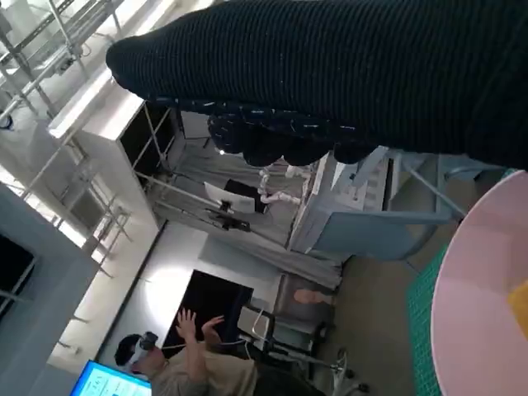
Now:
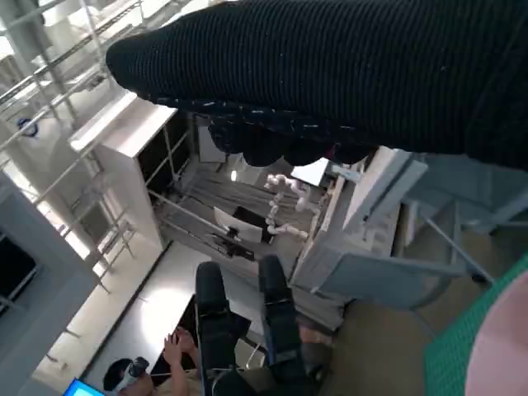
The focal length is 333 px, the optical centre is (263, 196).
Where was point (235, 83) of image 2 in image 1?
on the gripper
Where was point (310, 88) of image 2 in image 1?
on the gripper
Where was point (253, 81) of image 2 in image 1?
on the gripper
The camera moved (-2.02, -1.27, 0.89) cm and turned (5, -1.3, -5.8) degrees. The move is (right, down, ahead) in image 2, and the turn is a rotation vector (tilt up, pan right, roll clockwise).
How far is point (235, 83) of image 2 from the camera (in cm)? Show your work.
In image 1: it moves with the camera, so can't triangulate
Depth ≈ 7.3 cm
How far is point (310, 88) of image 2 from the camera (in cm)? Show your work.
In image 1: it moves with the camera, so can't triangulate
Depth ≈ 6.8 cm
